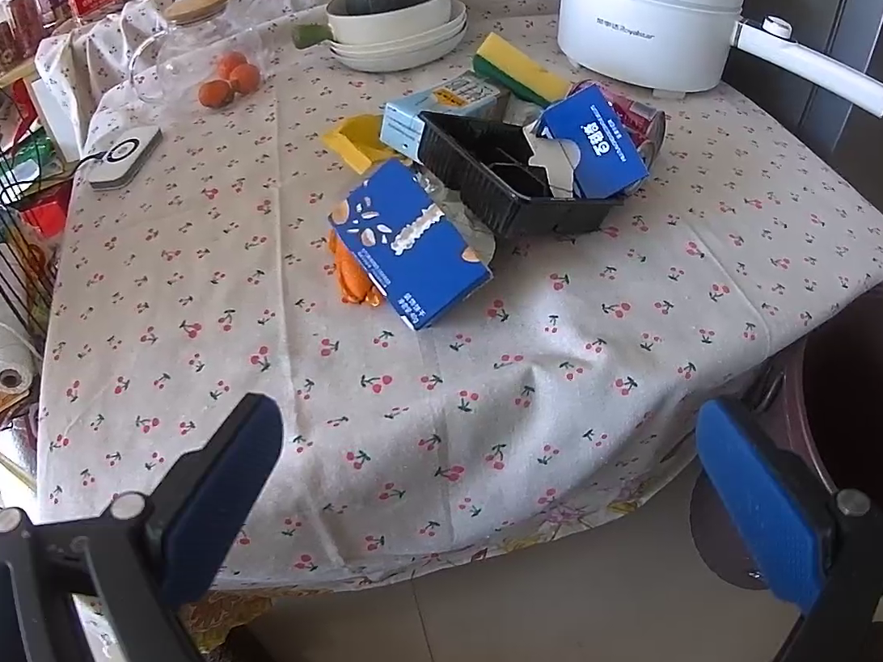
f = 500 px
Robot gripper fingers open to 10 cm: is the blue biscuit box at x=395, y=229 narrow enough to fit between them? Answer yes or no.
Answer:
yes
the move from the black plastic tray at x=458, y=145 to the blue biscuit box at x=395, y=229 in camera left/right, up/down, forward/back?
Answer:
left 3.7 cm, down 5.1 cm, back 0.5 cm
